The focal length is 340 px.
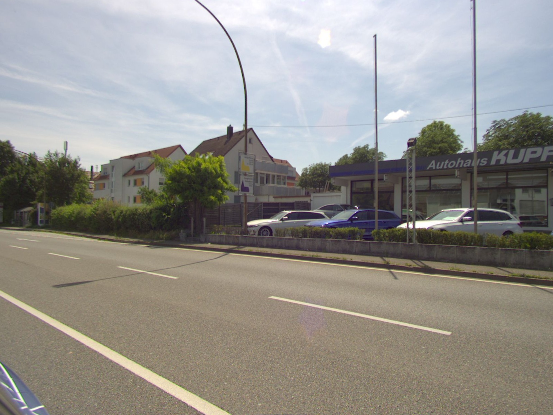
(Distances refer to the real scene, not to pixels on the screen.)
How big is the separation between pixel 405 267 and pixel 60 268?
373 inches

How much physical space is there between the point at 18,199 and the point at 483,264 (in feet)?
195

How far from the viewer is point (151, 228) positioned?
19.5 meters

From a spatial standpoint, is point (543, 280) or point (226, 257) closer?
point (543, 280)

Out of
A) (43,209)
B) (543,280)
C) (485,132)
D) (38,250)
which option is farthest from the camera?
(43,209)

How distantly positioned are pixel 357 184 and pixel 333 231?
43.7 ft

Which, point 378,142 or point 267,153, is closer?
point 378,142

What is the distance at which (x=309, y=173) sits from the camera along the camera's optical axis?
5843cm

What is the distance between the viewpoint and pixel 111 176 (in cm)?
6380

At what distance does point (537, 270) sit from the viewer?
7762 millimetres

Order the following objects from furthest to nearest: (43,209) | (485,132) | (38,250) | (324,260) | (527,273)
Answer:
(43,209)
(485,132)
(38,250)
(324,260)
(527,273)

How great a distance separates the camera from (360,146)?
5035 centimetres

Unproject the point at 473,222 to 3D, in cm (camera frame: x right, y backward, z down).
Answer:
(654, -1130, 49)

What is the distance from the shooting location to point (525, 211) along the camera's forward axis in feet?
58.9

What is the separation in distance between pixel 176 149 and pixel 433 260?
55616 mm

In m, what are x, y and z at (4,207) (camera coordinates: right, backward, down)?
(-42.49, -54.70, -0.01)

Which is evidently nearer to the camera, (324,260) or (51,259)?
(324,260)

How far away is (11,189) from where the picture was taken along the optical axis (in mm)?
49692

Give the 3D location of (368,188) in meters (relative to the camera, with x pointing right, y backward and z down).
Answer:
(6.56, -24.47, -1.31)

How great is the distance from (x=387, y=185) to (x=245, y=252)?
14080 mm

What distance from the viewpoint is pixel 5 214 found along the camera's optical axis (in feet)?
175

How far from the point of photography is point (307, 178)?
5701 cm

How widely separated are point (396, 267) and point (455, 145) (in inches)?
1506
